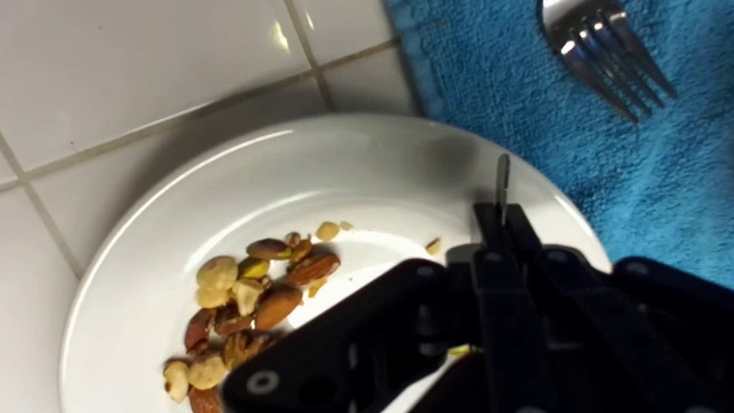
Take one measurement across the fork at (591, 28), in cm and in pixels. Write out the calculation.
True span ~ 2.9 cm
Edge pixels: (555, 50), (623, 10)
Span in the image = sqrt((623 - 555)**2 + (50 - 10)**2) = 79 px
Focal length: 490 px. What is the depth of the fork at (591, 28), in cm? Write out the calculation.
Distance from the camera = focal length * true span / span in the image = 490 * 2.9 / 79 = 18.0 cm
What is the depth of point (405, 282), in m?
0.115
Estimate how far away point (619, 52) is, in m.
0.184
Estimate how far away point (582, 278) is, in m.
0.117
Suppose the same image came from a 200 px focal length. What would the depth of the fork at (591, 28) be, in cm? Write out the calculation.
Distance from the camera = focal length * true span / span in the image = 200 * 2.9 / 79 = 7.3 cm
